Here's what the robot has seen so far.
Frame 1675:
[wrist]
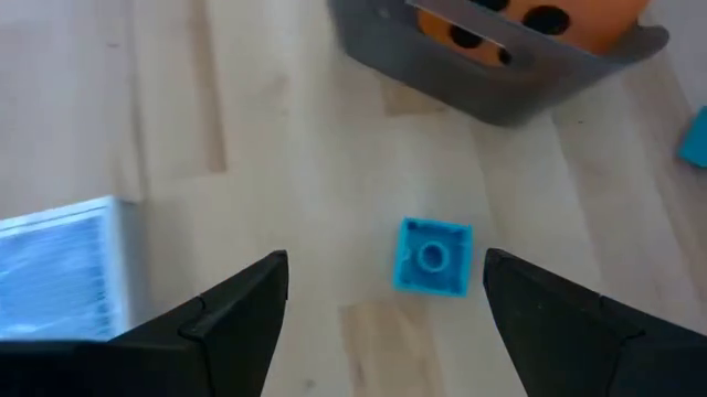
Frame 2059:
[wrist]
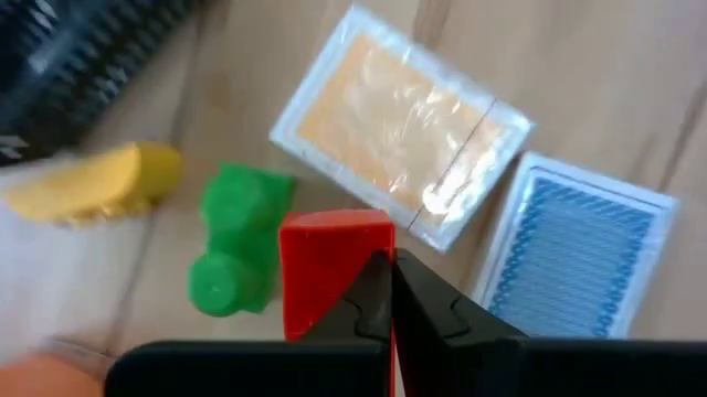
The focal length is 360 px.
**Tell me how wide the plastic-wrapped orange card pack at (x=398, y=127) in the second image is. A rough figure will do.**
92mm

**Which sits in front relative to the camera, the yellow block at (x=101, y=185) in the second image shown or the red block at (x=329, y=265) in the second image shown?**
the red block

